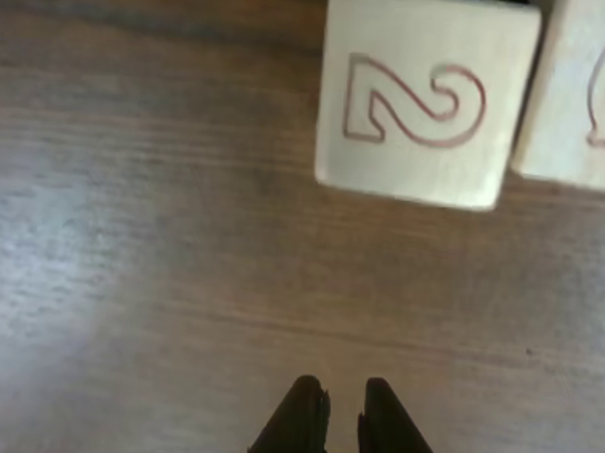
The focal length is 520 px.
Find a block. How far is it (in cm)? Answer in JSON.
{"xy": [427, 58], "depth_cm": 7.4}
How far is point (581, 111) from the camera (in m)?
0.073
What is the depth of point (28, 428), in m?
0.174
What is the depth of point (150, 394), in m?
0.156
